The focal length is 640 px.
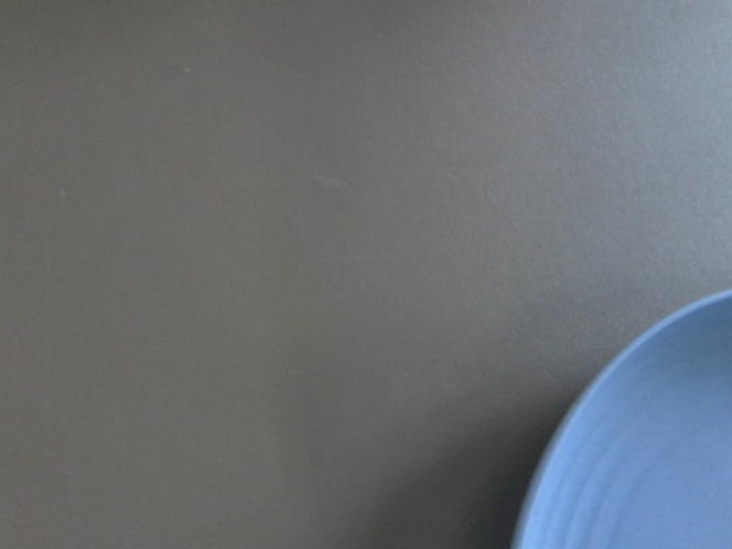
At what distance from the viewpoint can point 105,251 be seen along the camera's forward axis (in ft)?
0.655

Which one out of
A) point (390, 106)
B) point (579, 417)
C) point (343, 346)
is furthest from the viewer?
point (390, 106)

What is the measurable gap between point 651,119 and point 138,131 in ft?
0.631

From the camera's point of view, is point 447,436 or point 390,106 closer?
point 447,436

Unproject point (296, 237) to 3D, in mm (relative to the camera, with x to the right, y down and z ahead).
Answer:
(-23, -12, 212)

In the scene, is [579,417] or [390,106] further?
[390,106]

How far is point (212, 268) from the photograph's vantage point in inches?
8.07

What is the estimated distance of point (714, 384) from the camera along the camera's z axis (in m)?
0.223

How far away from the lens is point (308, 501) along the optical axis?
0.196 metres

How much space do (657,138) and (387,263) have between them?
0.123 meters

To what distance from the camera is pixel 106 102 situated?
0.209 meters

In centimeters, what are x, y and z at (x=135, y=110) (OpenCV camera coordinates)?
(-7.5, -5.4, 21.1)

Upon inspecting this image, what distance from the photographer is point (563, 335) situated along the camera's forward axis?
0.224m

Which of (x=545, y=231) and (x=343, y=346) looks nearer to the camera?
(x=343, y=346)

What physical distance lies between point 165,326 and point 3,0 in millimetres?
120

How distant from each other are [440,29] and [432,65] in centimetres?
1.6

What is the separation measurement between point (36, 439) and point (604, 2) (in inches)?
10.21

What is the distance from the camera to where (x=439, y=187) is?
0.226 meters

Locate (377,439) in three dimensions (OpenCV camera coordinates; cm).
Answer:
(0.4, 5.3, 20.4)

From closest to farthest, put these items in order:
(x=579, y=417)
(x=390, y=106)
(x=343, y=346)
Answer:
1. (x=579, y=417)
2. (x=343, y=346)
3. (x=390, y=106)

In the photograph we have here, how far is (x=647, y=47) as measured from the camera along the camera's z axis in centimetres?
25.8

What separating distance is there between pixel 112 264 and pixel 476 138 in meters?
0.132

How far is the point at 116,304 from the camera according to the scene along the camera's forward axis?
19.7 cm
